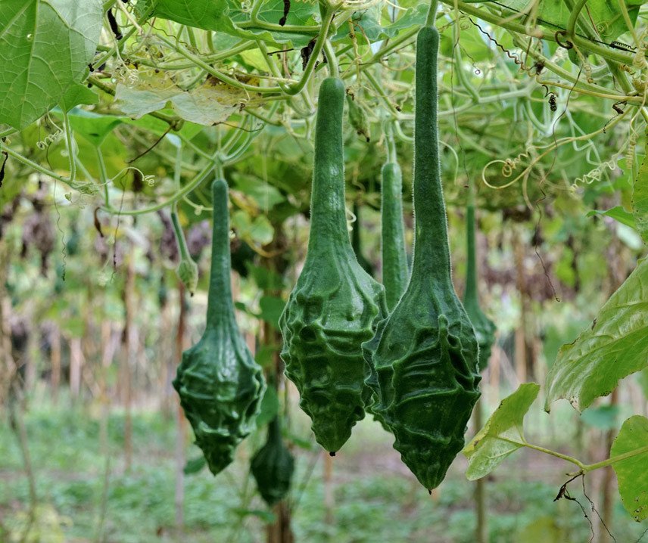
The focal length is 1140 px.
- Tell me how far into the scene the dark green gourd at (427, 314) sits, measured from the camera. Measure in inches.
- About 28.9 inches from the camera.
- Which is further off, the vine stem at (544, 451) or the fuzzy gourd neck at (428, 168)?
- The vine stem is further away.
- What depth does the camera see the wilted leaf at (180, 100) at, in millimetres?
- It's 932 millimetres away.
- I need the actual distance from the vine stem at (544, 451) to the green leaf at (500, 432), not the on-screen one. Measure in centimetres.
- Roughly 3.6 centimetres.
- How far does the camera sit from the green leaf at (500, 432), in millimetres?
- Estimated at 877 millimetres.
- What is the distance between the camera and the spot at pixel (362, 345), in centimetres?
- 76.4 centimetres or so.
